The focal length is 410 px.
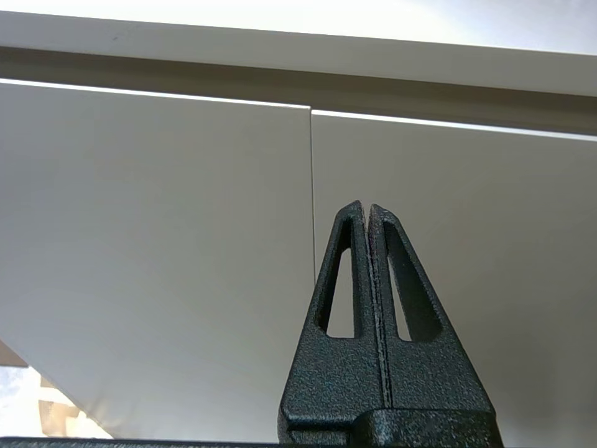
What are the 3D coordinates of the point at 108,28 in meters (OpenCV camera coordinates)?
(-0.120, -0.124, 0.268)

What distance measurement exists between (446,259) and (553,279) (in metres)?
0.093

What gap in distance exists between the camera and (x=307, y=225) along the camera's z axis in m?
0.340

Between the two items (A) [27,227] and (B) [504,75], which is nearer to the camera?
(B) [504,75]

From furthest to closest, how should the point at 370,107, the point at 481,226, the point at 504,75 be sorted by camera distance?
the point at 481,226 → the point at 370,107 → the point at 504,75

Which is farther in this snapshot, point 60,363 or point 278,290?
point 60,363

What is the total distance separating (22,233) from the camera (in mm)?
433

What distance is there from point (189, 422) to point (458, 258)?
613mm

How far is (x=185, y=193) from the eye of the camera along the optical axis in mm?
346

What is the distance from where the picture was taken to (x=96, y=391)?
715 mm

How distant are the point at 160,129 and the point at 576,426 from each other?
598 mm

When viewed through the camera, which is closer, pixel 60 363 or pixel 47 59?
pixel 47 59

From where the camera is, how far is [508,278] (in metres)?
0.337

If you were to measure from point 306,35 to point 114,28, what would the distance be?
12.5 cm

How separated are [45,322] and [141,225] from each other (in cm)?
29.6

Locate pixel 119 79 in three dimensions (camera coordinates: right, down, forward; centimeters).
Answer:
(-12.5, -10.1, 29.5)

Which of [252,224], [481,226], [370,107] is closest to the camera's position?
[370,107]

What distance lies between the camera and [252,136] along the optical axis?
11.53 inches

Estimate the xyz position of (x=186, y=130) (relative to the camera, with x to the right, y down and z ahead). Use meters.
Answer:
(-0.080, -0.067, 0.302)

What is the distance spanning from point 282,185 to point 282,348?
0.249 meters

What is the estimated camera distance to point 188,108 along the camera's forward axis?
0.951ft

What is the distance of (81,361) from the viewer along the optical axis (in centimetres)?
63.6

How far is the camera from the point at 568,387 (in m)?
0.433
